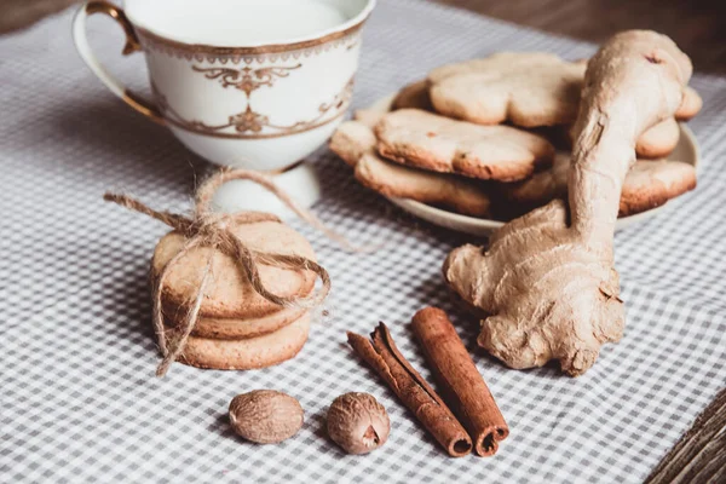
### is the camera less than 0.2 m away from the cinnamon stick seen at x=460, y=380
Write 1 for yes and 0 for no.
0

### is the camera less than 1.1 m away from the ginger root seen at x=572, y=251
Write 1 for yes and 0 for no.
1

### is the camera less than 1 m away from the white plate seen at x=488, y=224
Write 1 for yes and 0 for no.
1

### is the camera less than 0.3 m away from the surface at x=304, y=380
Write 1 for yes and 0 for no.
0

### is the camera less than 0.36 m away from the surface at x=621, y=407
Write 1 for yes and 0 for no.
0

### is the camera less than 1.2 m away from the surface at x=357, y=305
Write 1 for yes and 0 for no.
1

